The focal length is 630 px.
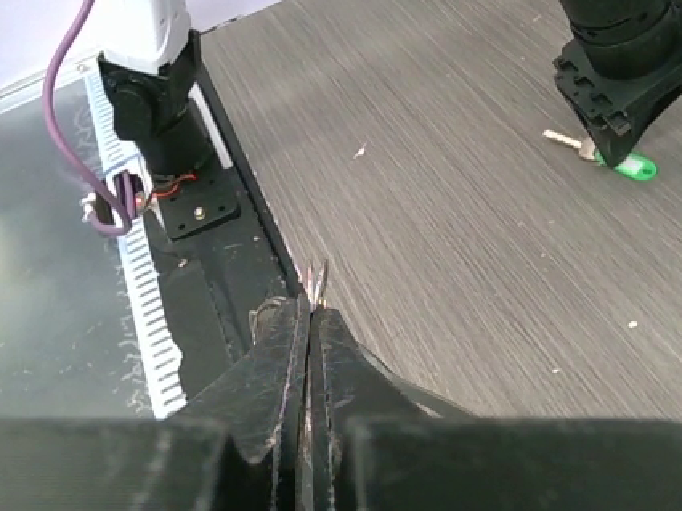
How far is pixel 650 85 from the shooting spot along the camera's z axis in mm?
401

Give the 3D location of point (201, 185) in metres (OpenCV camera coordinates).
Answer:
(-0.133, -0.067, 0.593)

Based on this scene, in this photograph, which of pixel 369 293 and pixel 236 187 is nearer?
pixel 369 293

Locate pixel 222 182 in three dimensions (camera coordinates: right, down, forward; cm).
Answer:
(-11.2, -6.9, 58.9)

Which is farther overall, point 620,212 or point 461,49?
point 461,49

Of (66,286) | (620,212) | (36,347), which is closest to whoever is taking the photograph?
(620,212)

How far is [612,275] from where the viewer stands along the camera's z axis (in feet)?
1.478

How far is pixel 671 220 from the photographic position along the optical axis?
467 mm

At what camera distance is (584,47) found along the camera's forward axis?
15.59 inches

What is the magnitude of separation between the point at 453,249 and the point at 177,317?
0.753 ft

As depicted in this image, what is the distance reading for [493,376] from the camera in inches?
16.70

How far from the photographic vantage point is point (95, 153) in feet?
2.220

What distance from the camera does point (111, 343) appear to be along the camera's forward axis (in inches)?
20.12

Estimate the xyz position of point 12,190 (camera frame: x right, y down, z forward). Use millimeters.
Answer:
(-360, -71, 670)

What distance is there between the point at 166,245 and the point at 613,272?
1.219 feet

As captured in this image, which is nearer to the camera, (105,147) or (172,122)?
(172,122)

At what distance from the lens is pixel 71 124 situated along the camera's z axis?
2.373 feet

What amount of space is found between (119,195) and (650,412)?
0.498 metres

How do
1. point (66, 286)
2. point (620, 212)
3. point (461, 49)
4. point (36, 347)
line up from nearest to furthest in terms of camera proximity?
point (620, 212), point (36, 347), point (66, 286), point (461, 49)

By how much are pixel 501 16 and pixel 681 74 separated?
0.993 feet

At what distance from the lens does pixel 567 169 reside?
518 mm

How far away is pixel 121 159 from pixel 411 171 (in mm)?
314

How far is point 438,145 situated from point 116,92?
0.282 metres
